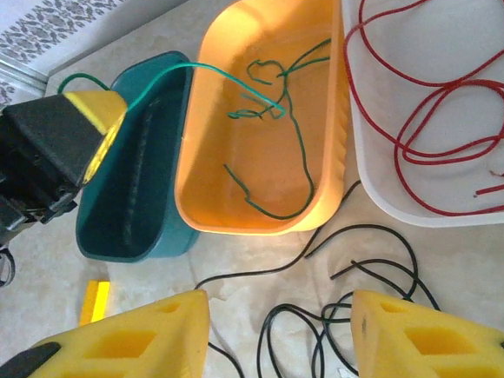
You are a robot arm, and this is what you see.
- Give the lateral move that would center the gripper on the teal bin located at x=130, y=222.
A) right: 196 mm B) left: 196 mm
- B) left: 196 mm
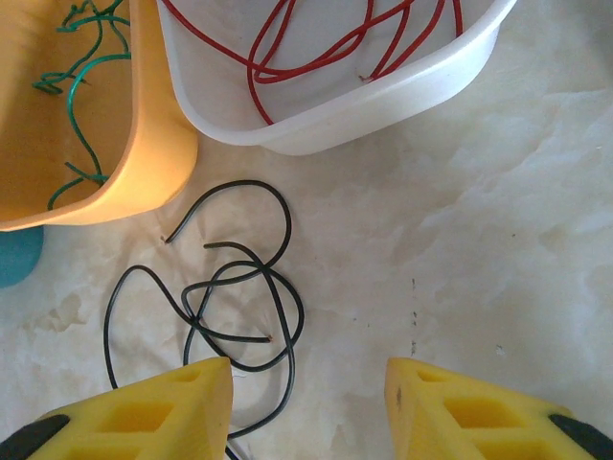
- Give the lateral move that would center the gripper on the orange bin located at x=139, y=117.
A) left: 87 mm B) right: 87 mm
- A) left: 87 mm
